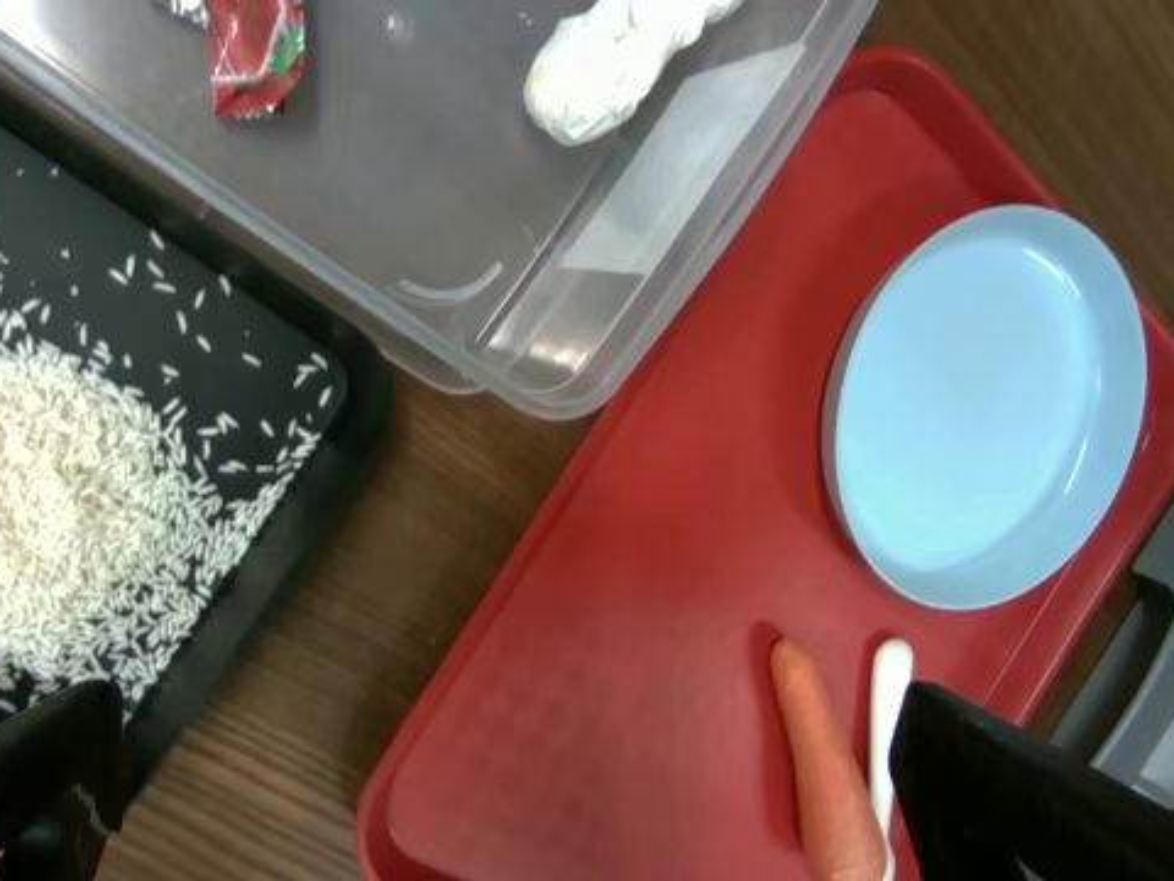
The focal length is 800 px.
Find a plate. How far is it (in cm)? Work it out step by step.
Pixel: (989, 382)
Edge pixels: (867, 561), (1109, 250)
Apparent size = √((1109 - 867)² + (561 - 250)²) = 394 px
Actual size ≈ 18.3 cm
Depth = focal length · actual size / apparent size = 800 · 18.3 / 394 = 37.2 cm
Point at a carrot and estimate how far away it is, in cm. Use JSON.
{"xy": [842, 840], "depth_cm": 36.2}
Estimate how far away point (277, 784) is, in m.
0.308
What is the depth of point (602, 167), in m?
0.297
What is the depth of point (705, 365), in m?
0.331
